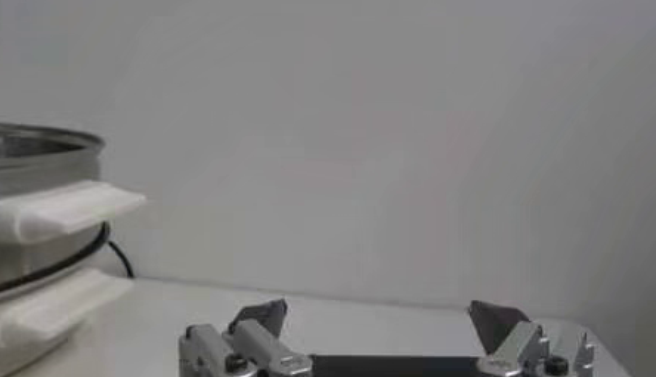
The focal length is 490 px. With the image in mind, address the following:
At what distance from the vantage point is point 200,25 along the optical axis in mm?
621

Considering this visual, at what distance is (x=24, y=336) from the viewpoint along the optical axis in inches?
10.50

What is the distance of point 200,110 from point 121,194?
0.329 metres

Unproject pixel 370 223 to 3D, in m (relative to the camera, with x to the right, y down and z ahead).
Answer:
(0.055, 0.046, 0.625)

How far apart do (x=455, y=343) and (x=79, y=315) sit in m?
0.404

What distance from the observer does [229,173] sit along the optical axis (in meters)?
0.644

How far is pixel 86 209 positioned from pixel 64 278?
0.057m

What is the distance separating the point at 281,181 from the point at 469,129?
24.6 centimetres

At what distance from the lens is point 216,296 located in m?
0.642

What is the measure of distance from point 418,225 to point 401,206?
34 mm

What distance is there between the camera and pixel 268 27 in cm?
60.6

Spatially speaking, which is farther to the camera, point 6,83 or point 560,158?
point 6,83

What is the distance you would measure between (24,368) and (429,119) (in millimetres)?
466

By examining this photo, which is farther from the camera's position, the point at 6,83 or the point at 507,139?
the point at 6,83

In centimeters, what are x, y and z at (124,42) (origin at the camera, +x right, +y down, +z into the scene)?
(-26.1, -18.8, 64.1)

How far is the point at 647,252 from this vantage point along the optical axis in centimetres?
57.4

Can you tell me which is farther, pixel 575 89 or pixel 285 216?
pixel 285 216

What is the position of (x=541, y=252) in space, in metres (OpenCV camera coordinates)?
(0.271, 0.080, 0.595)

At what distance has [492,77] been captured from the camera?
56.9 centimetres

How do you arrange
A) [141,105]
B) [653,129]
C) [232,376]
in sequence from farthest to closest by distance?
1. [141,105]
2. [653,129]
3. [232,376]

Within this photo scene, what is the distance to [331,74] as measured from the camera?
601mm

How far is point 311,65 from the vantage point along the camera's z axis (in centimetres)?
60.4

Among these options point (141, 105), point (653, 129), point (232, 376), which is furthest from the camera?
point (141, 105)
